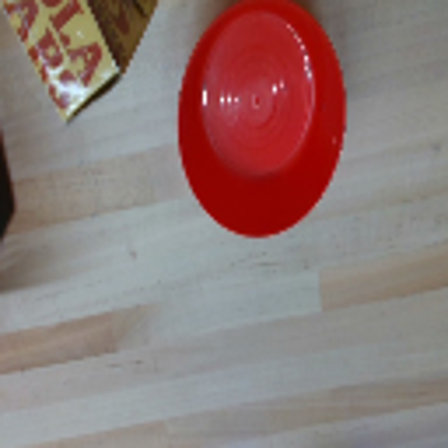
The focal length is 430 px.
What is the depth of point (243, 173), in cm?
34.3
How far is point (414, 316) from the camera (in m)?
0.400
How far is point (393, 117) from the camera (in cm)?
34.0
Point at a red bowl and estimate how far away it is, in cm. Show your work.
Position in the image: (260, 106)
Opposite edges: (180, 119), (344, 119)
Span in the image = 344 - 180 = 164 px
Physical span ≈ 11.8 cm
Depth = focal length · physical span / span in the image = 430 · 11.8 / 164 = 30.9 cm
